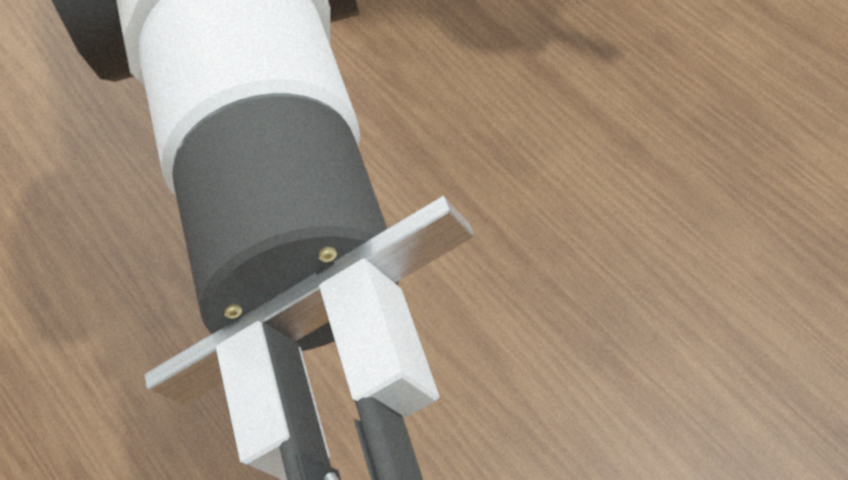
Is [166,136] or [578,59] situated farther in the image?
[578,59]

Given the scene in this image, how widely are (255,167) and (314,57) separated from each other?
0.056 m

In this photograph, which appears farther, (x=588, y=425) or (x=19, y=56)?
(x=19, y=56)

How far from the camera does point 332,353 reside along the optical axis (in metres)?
0.561

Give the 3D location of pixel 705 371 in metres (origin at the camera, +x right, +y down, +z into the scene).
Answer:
(0.142, 0.066, 0.526)

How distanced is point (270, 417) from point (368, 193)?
0.247ft

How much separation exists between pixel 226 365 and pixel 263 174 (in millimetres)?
56

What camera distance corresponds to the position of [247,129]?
31.5cm

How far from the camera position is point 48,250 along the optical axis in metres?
0.623

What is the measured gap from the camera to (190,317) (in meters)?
0.585

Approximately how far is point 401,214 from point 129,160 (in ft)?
0.594

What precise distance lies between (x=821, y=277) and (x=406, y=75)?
273mm

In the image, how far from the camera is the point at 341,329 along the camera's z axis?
28.9cm

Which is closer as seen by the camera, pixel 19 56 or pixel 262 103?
pixel 262 103

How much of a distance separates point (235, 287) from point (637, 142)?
1.175 feet

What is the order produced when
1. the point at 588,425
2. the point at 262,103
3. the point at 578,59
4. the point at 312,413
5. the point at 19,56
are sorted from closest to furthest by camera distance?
1. the point at 312,413
2. the point at 262,103
3. the point at 588,425
4. the point at 578,59
5. the point at 19,56

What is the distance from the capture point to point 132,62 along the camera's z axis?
1.247ft

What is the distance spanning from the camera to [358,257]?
0.300 m

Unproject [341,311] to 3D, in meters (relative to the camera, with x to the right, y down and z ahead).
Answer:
(-0.023, 0.020, 0.292)

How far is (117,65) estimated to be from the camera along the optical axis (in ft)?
1.360

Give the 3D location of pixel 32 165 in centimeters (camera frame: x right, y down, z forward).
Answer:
(-24.7, -4.7, 65.9)

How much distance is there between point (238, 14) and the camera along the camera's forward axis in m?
0.343

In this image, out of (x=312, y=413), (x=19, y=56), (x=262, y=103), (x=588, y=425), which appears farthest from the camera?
(x=19, y=56)
